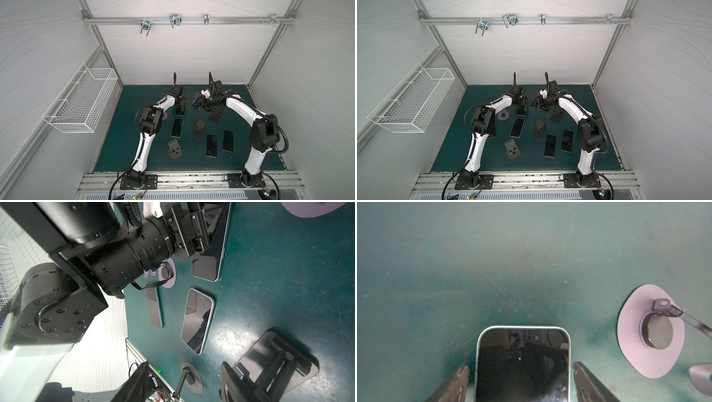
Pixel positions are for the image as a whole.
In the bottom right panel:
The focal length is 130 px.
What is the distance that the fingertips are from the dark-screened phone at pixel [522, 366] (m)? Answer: Close to 0.009 meters.
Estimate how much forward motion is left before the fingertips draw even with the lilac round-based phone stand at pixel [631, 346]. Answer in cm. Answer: The lilac round-based phone stand at pixel [631, 346]: 3.3 centimeters.
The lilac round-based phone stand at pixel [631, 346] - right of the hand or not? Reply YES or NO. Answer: YES
